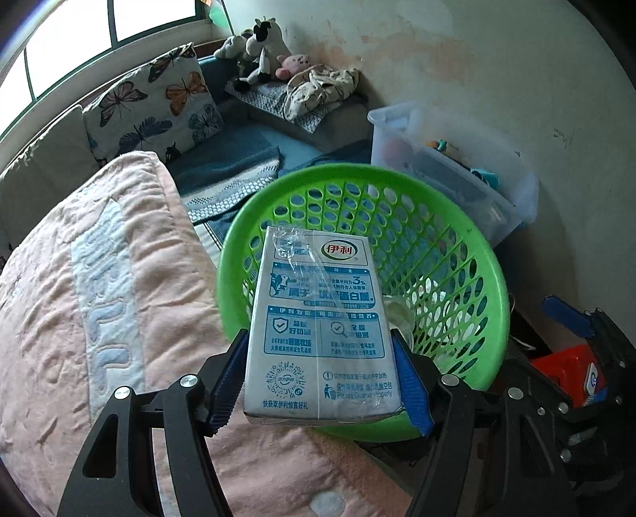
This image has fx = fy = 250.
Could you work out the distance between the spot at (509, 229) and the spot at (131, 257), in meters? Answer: roughly 0.649 meters
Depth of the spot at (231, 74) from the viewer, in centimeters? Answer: roughly 85.7 centimeters
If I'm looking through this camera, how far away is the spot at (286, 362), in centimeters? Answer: roughly 9.2 centimeters
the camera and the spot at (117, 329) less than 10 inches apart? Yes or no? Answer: yes
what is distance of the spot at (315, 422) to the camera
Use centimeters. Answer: roughly 8.3 centimeters
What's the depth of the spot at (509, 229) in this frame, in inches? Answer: roughly 16.1 inches
